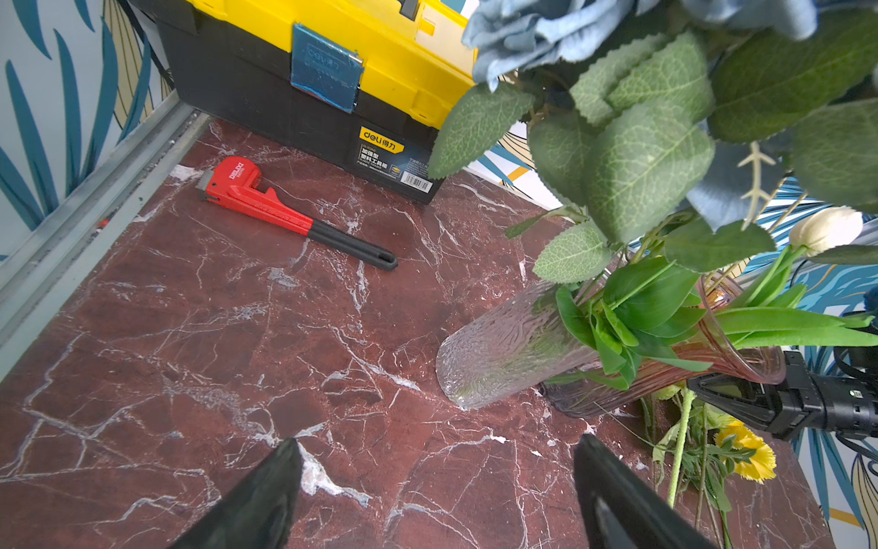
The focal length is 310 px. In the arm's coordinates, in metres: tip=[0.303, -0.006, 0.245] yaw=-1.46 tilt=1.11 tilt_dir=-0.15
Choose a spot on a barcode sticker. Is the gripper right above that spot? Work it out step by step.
Barcode sticker: at (416, 181)
Spot straight below the gripper: (317, 473)
Offset right in the image ≈ 0.059 m
Offset up in the image ≈ 0.321 m
Image right, in the arm's axes = (cos(yaw), sin(yaw)) = (cos(-1.46), sin(-1.46)) = (0.111, -0.994)
Image up, in the arm's axes = (-sin(yaw), cos(yaw)) = (0.994, 0.111)
Move = offset right × image right + offset up × image up = 0.059 × (0.111, -0.994) + 0.321 × (0.994, 0.111) = (0.326, -0.023) m
Goal = tip + move = (0.303, -0.006) + (0.326, -0.023) = (0.629, -0.029) m
Distance to move = √(0.326² + (-0.023)²) = 0.327 m
Lined up (within 0.02 m)? 0.327 ≥ 0.02, so no
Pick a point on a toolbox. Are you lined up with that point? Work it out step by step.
Toolbox: at (265, 90)
Spot straight below the gripper: (317, 473)
Offset right in the image ≈ -0.135 m
Offset up in the image ≈ 0.337 m
Image right, in the arm's axes = (cos(yaw), sin(yaw)) = (cos(-1.46), sin(-1.46)) = (0.111, -0.994)
Image up, in the arm's axes = (-sin(yaw), cos(yaw)) = (0.994, 0.111)
Move = offset right × image right + offset up × image up = -0.135 × (0.111, -0.994) + 0.337 × (0.994, 0.111) = (0.320, 0.172) m
Goal = tip + move = (0.303, -0.006) + (0.320, 0.172) = (0.623, 0.166) m
Distance to move = √(0.320² + 0.172²) = 0.363 m
Lined up (within 0.02 m)? 0.363 ≥ 0.02, so no
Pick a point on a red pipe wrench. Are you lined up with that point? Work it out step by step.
Red pipe wrench: at (256, 199)
Spot straight below the gripper: (317, 473)
Offset right in the image ≈ -0.116 m
Offset up in the image ≈ 0.242 m
Image right, in the arm's axes = (cos(yaw), sin(yaw)) = (cos(-1.46), sin(-1.46)) = (0.111, -0.994)
Image up, in the arm's axes = (-sin(yaw), cos(yaw)) = (0.994, 0.111)
Move = offset right × image right + offset up × image up = -0.116 × (0.111, -0.994) + 0.242 × (0.994, 0.111) = (0.228, 0.142) m
Goal = tip + move = (0.303, -0.006) + (0.228, 0.142) = (0.531, 0.136) m
Distance to move = √(0.228² + 0.142²) = 0.269 m
Lined up (within 0.02 m)? 0.269 ≥ 0.02, so no
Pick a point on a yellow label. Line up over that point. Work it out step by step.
Yellow label: at (381, 140)
Spot straight below the gripper: (317, 473)
Offset right in the image ≈ -0.004 m
Offset up in the image ≈ 0.325 m
Image right, in the arm's axes = (cos(yaw), sin(yaw)) = (cos(-1.46), sin(-1.46)) = (0.111, -0.994)
Image up, in the arm's axes = (-sin(yaw), cos(yaw)) = (0.994, 0.111)
Move = offset right × image right + offset up × image up = -0.004 × (0.111, -0.994) + 0.325 × (0.994, 0.111) = (0.323, 0.040) m
Goal = tip + move = (0.303, -0.006) + (0.323, 0.040) = (0.626, 0.034) m
Distance to move = √(0.323² + 0.040²) = 0.325 m
Lined up before the move (within 0.02 m)? 0.325 ≥ 0.02, so no
